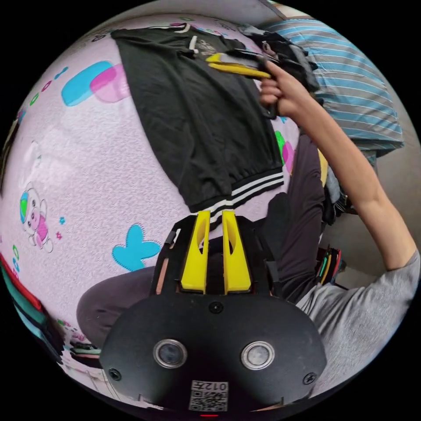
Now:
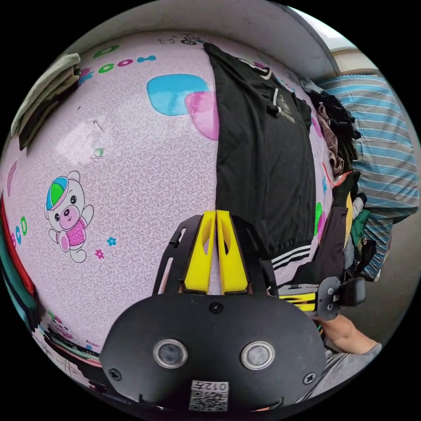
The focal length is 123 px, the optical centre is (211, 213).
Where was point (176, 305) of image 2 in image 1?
on the gripper
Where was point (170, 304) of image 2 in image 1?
on the gripper
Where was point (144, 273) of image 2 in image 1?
[91, 239]
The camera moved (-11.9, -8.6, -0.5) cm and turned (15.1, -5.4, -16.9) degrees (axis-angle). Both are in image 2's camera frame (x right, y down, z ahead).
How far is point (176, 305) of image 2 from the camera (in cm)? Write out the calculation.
In image 1: it moves with the camera, so can't triangulate
Estimated depth ≈ 4.6 cm
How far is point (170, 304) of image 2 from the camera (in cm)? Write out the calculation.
In image 1: it moves with the camera, so can't triangulate
Estimated depth ≈ 4.7 cm
